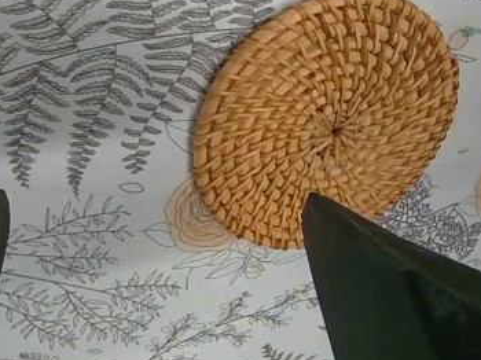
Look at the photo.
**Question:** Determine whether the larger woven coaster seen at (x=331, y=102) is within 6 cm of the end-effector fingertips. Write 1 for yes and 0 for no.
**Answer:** 0

